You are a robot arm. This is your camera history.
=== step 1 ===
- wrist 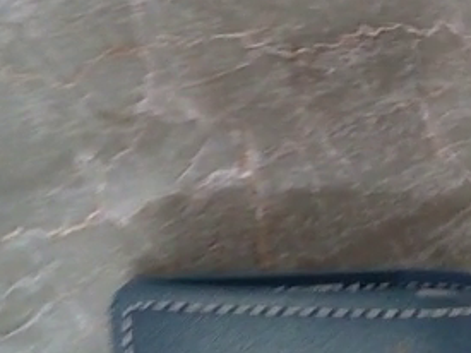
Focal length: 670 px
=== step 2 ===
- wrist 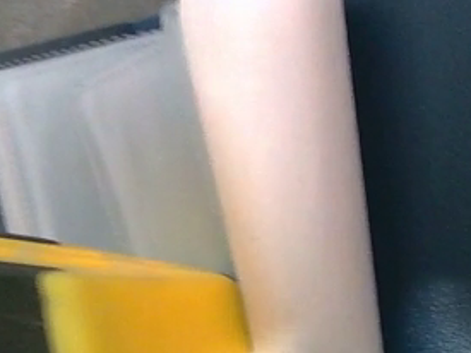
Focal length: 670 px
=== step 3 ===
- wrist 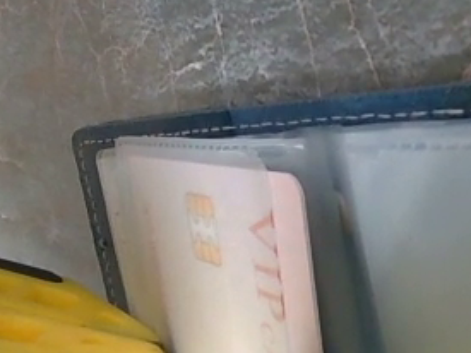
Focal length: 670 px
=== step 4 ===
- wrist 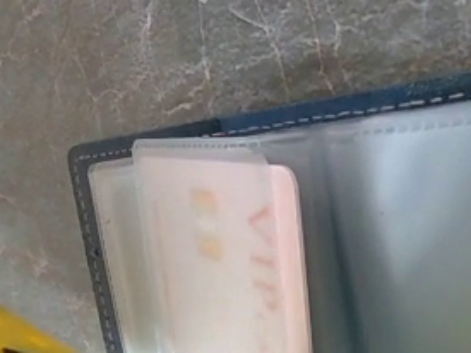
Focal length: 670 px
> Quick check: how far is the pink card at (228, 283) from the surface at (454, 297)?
Approximately 4.1 cm
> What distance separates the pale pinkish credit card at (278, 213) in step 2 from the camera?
Approximately 10.3 cm
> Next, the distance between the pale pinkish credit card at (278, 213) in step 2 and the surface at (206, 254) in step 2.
Approximately 4.2 cm
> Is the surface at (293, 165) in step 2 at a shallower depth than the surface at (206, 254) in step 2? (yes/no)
Yes
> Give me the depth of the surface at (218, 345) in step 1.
Approximately 12.5 cm
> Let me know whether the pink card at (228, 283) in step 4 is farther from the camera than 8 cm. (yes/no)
Yes
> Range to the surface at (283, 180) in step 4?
Approximately 9.9 cm
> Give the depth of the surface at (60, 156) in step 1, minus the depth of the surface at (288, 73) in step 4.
3.5 cm
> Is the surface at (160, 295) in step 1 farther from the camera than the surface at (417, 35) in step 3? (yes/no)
Yes
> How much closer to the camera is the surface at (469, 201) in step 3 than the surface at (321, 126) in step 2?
2.2 cm
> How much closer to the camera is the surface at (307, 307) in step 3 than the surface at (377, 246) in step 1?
4.3 cm
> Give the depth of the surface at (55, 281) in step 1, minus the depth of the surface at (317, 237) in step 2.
4.9 cm
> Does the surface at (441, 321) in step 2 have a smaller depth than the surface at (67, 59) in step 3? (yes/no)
Yes
